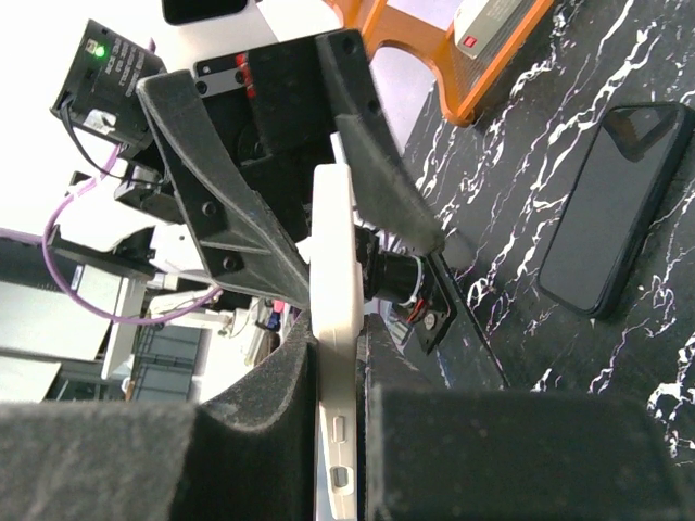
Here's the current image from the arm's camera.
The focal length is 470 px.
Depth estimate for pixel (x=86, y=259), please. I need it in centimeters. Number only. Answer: 53.1
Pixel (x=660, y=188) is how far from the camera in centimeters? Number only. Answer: 29.0
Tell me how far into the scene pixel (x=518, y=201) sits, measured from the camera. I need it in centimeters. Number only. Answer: 44.4
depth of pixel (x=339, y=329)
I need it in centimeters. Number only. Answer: 11.4
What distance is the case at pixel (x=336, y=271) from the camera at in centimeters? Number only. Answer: 12.1
